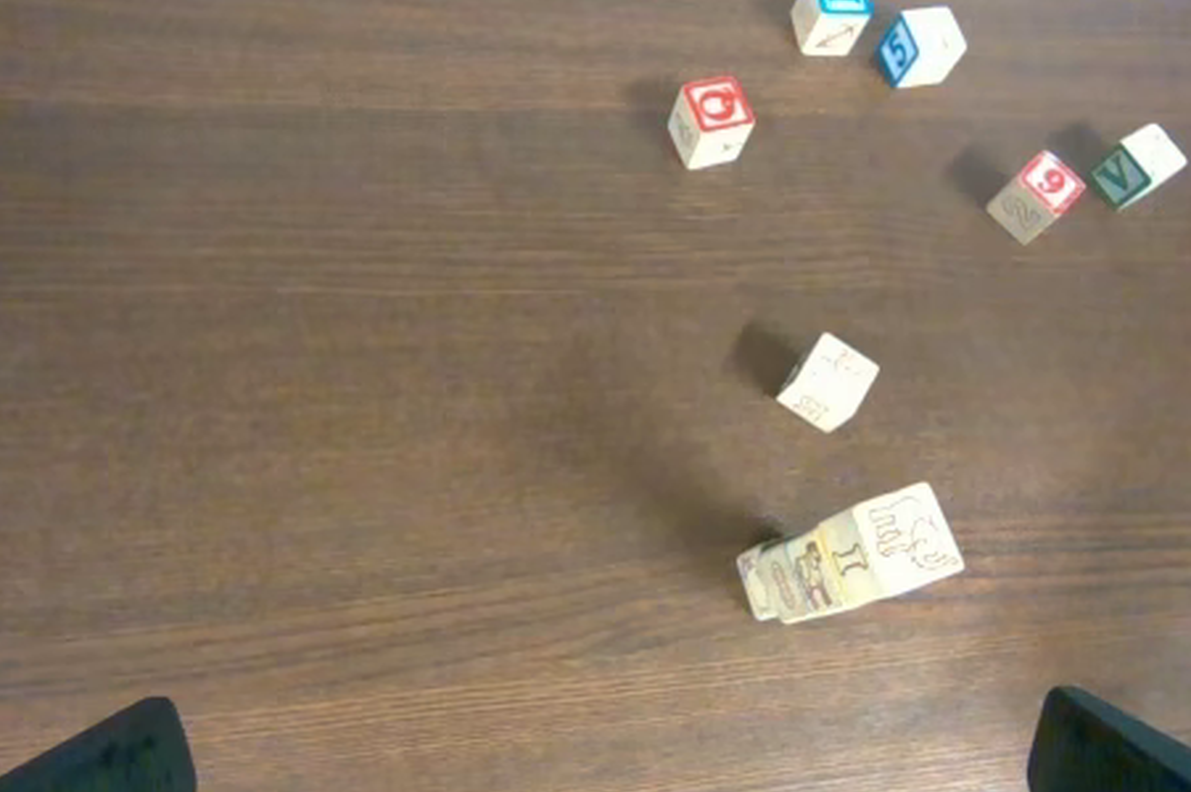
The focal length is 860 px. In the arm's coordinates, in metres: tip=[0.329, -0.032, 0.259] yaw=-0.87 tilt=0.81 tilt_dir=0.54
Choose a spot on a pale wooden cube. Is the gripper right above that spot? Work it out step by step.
Pale wooden cube: pixel (830, 384)
Spot straight below the gripper: (501, 739)
Gap right in the image ≈ 0.139 m
Gap up in the image ≈ 0.154 m
Image right, in the arm's axes = (cos(yaw), sin(yaw)) = (cos(-0.87), sin(-0.87)) = (0.645, -0.764)
Image up, in the arm's axes = (-sin(yaw), cos(yaw)) = (0.764, 0.645)
Move = gap right × image right + gap up × image up = 0.139 × (0.645, -0.764) + 0.154 × (0.764, 0.645) = (0.207, -0.007) m
Target = tip + move = (0.329, -0.032) + (0.207, -0.007) = (0.536, -0.039) m
Distance to move = √(0.207² + (-0.007)²) = 0.207 m
Lined up (within 0.02 m)? 0.207 ≥ 0.02, so no
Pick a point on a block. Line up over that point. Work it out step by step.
Block: pixel (711, 120)
Spot straight below the gripper: (501, 739)
Gap right in the image ≈ 0.085 m
Gap up in the image ≈ 0.289 m
Image right, in the arm's axes = (cos(yaw), sin(yaw)) = (cos(-0.87), sin(-0.87)) = (0.645, -0.764)
Image up, in the arm's axes = (-sin(yaw), cos(yaw)) = (0.764, 0.645)
Move = gap right × image right + gap up × image up = 0.085 × (0.645, -0.764) + 0.289 × (0.764, 0.645) = (0.276, 0.121) m
Target = tip + move = (0.329, -0.032) + (0.276, 0.121) = (0.605, 0.089) m
Distance to move = √(0.276² + 0.121²) = 0.301 m
Lined up to begin with (within 0.02 m)? 0.301 ≥ 0.02, so no
